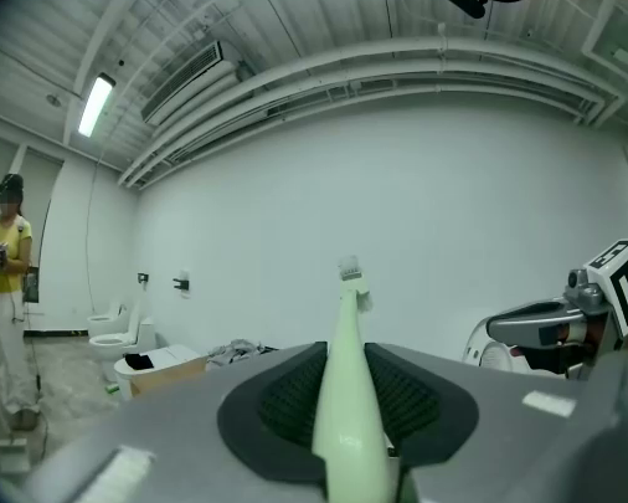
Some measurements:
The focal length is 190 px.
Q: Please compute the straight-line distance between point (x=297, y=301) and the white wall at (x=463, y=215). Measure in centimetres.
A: Around 115.0cm
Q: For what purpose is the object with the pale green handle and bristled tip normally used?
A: Scrubbing surfaces clean
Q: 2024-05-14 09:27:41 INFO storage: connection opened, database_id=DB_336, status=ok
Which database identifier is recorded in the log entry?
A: DB_336
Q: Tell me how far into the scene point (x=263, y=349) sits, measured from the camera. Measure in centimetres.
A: Around 118.8cm
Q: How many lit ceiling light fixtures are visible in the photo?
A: One
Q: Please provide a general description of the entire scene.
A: The wide-angle view shows a gripper holding a brush with a pale green handle in a room with pale walls and exposed pipes near the ceiling. Toilets stand along the wall towards the left, and a person in a yellow top is at the left edge. Part of a robotic device with a black-and-white marker is visible on the right.
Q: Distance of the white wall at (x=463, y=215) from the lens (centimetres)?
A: Around 87.5cm
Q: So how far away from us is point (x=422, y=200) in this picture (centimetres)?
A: Around 98.5cm
